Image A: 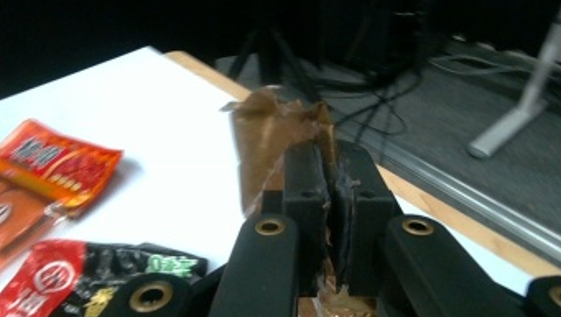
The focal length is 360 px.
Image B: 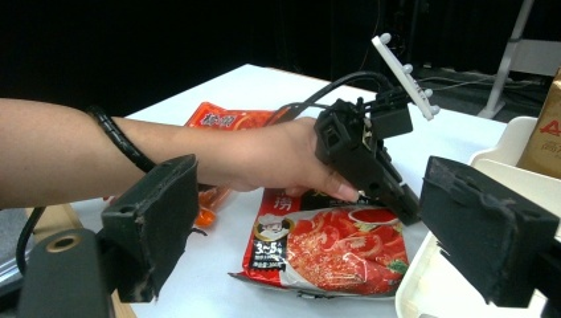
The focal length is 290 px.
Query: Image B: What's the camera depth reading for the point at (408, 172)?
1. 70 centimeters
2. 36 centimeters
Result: 2. 36 centimeters
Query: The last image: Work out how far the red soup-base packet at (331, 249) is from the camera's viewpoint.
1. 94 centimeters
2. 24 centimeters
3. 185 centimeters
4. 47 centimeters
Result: 2. 24 centimeters
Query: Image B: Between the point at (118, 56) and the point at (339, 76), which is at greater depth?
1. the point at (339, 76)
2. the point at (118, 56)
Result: 1. the point at (339, 76)
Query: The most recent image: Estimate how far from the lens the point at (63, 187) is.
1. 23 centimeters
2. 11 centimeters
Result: 1. 23 centimeters
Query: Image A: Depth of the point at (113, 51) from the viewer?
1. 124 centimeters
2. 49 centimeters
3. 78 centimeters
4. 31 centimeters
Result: 1. 124 centimeters
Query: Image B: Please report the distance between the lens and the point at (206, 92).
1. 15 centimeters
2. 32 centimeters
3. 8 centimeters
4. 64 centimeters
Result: 4. 64 centimeters
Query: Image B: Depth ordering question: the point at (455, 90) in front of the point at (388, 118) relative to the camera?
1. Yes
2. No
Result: 2. No
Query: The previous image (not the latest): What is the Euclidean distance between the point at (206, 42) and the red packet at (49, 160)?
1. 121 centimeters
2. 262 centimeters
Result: 1. 121 centimeters
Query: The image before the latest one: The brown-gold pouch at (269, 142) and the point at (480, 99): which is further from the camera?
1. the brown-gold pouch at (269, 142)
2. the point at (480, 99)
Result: 2. the point at (480, 99)
